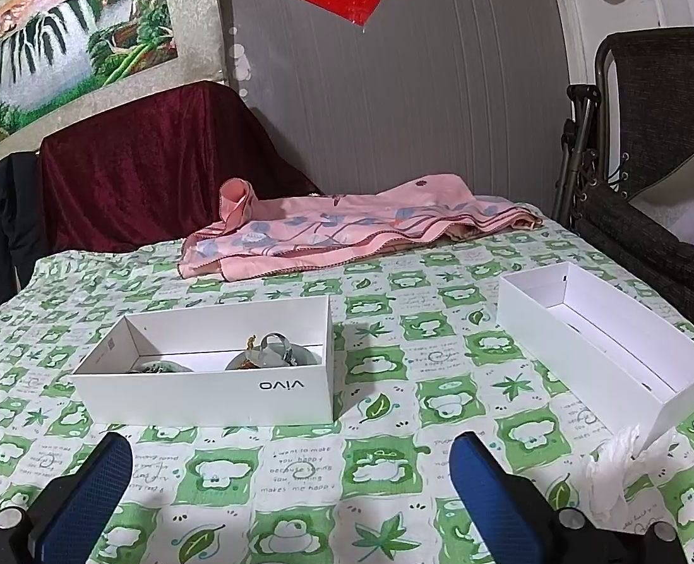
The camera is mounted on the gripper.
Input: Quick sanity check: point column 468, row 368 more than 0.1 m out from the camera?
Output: yes
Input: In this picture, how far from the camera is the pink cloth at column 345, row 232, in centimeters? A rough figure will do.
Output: 52 cm
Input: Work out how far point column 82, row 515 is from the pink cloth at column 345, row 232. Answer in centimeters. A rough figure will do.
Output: 48 cm
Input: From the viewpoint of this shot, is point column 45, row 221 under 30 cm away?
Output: no
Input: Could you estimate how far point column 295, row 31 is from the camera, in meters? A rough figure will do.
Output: 0.71 m
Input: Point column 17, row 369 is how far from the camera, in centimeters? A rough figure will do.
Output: 30 cm
